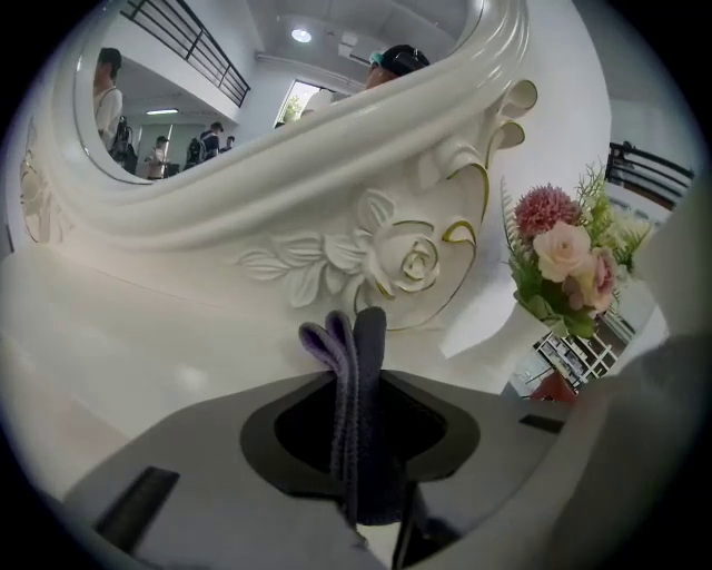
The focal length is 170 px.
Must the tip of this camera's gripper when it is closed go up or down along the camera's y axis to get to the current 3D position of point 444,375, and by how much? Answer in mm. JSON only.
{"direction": "down", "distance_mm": 59}

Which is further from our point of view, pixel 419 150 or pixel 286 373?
pixel 286 373

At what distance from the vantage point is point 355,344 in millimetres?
102

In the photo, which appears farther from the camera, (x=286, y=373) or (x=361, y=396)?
(x=286, y=373)

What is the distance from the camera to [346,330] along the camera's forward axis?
4.21 inches

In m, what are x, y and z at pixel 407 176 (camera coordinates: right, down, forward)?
(0.036, -0.076, 0.102)

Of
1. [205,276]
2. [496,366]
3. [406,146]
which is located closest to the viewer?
[406,146]

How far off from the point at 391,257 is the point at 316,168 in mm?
76

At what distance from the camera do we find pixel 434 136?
82 millimetres

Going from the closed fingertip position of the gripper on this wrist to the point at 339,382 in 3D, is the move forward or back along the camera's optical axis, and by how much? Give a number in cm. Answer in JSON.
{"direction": "back", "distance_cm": 2.2}

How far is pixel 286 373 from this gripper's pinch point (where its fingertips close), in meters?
0.07

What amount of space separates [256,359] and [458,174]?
0.22m

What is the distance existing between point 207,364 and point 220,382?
0.02 metres

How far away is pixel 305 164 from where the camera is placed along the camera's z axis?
78mm

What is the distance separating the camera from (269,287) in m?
0.13

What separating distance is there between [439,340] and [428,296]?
102mm

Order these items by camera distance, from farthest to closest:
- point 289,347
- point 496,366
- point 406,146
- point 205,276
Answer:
point 496,366 → point 289,347 → point 205,276 → point 406,146

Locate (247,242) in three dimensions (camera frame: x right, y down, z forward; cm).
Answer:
(-7.6, -3.0, 10.3)

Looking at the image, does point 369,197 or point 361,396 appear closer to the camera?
point 361,396

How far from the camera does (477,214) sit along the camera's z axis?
12.9 cm

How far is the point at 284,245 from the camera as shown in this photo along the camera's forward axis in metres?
0.11

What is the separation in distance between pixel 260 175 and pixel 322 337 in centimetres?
10.4

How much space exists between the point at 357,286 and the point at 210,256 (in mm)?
119

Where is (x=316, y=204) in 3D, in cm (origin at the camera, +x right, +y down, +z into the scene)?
(-2.5, -5.1, 9.8)

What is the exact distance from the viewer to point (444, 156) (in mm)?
94

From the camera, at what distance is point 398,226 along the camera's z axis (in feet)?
0.38

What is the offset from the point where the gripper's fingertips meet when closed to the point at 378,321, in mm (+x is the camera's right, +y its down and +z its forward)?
(8, -28, 5)
